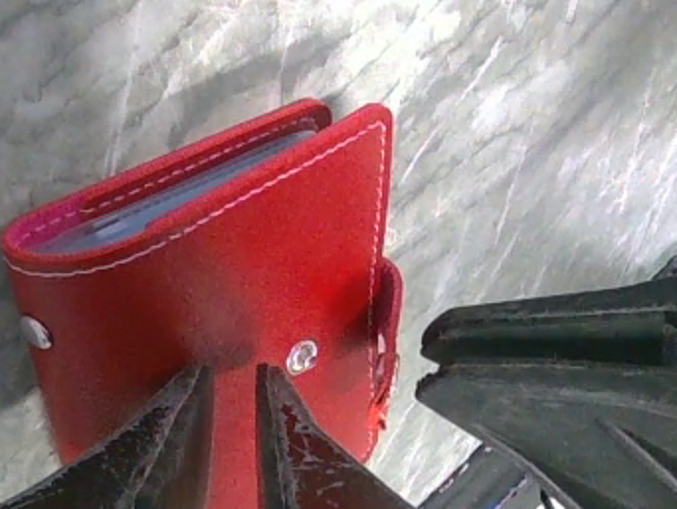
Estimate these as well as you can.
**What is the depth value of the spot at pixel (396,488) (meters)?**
That's 0.292 metres.

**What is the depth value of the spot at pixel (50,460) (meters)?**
That's 0.148 metres.

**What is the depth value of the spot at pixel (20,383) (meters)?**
That's 0.135 metres.

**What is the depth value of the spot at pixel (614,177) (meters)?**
That's 0.318 metres.

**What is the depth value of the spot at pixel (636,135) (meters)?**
That's 0.315 metres.

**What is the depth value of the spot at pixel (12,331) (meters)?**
That's 0.128 metres.

